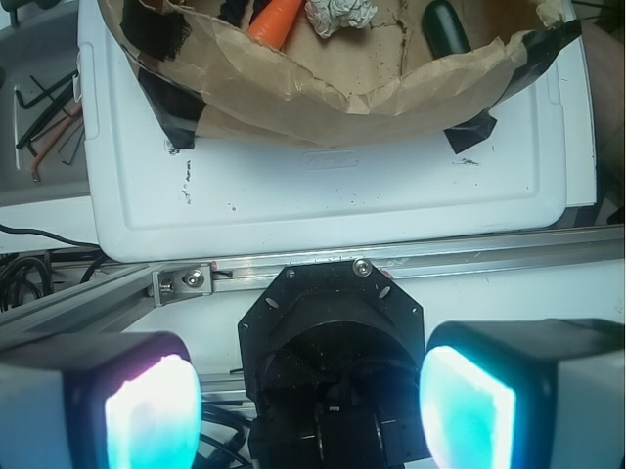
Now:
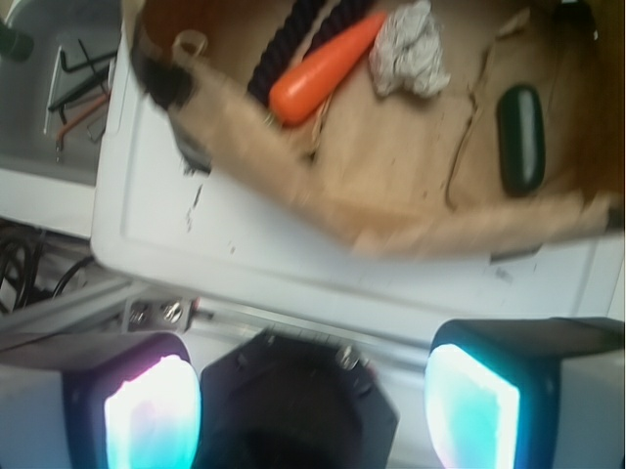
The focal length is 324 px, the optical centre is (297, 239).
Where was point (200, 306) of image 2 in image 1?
[218, 268]
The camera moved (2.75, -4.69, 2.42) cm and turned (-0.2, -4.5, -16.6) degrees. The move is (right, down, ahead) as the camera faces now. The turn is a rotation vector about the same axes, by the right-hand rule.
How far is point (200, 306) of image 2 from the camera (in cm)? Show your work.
Same point in image 1: (218, 268)
Lens distortion: small
With the camera's turn undone = (218, 268) rotated by (0.2, 4.5, 16.6) degrees = (239, 247)
Parallax in y = 247 − 306 = -59 px
Pixels from centre = 247 − 239 = 8 px
Depth = (focal length × move down − pixels from centre × move ahead) / parallax = (324 × (-4.69) − 8 × 2.42) / (-59) = (-1519.56 − 19.36) / (-59) = -1538.92 / (-59) = 26.1 cm
